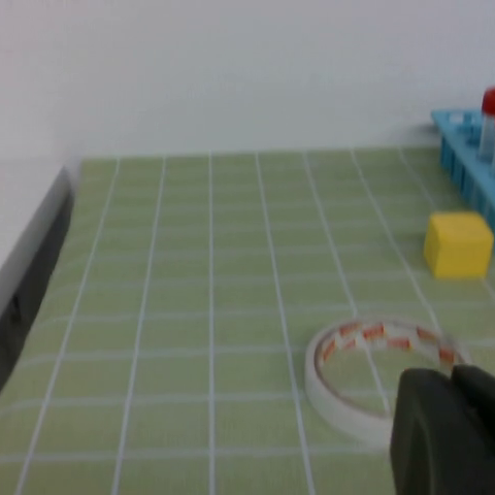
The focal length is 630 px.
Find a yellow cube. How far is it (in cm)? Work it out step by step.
Pixel: (458, 237)
Endpoints: (424, 245), (492, 245)
Size in pixels = 492 - 424 = 68 px
Physical size ≈ 4.8 cm
Depth = focal length * physical size / size in pixels = 630 * 4.8 / 68 = 44.5 cm
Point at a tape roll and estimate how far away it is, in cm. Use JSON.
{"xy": [375, 332], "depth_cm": 40.7}
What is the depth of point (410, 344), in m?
0.40
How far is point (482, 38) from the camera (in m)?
0.64
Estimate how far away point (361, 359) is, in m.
0.40
